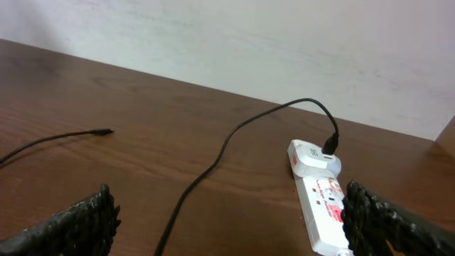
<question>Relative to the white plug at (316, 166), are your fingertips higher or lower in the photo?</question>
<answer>lower</answer>
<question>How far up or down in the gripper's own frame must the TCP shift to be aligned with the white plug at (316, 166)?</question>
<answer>down 12.3 cm</answer>
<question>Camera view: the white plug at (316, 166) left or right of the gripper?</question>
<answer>right</answer>
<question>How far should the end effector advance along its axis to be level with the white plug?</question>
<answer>roughly 21.3 cm</answer>
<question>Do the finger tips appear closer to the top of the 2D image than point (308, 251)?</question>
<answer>yes</answer>
